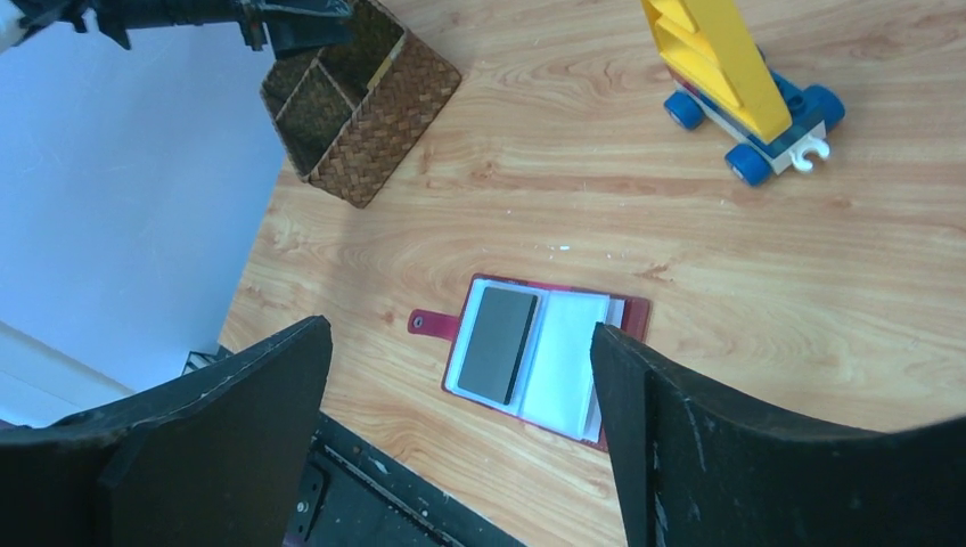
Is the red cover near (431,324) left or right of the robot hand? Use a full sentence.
From the hand's current position, the red cover near (431,324) is to the left.
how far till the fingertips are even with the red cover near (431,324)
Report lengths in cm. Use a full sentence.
Along where the gripper points, the separation between its tips and the red cover near (431,324) is 16.2 cm.
